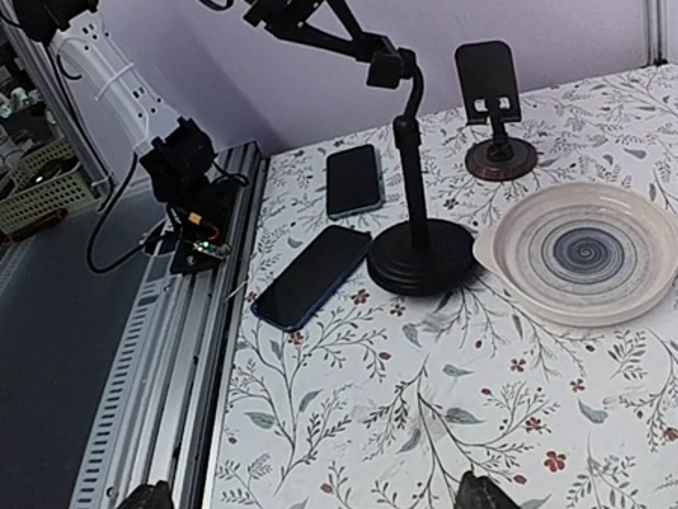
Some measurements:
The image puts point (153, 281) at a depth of 645 millimeters.
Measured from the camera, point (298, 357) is 486 millimeters away.
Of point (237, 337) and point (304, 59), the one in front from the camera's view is point (237, 337).
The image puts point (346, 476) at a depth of 378 millimeters.
